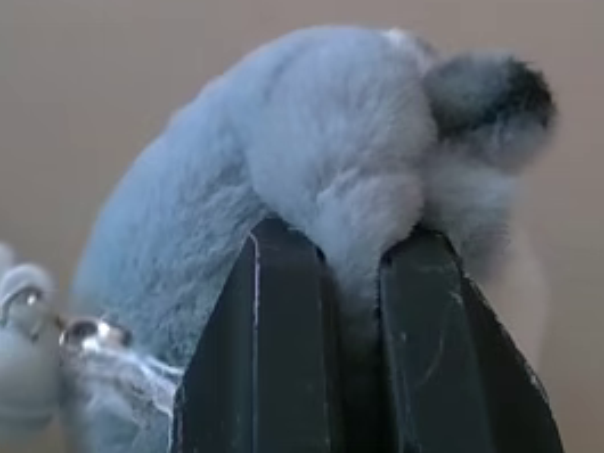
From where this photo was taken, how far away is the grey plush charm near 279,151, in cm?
Around 11.3 centimetres.
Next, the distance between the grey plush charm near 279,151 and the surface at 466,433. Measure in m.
Looks like 0.045 metres.
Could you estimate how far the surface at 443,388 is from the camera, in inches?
Approximately 3.5 inches.
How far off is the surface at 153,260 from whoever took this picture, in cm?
I'd estimate 12.1 centimetres.
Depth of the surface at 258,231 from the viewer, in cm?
The depth is 11.1 centimetres.
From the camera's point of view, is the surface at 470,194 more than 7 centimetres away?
Yes.
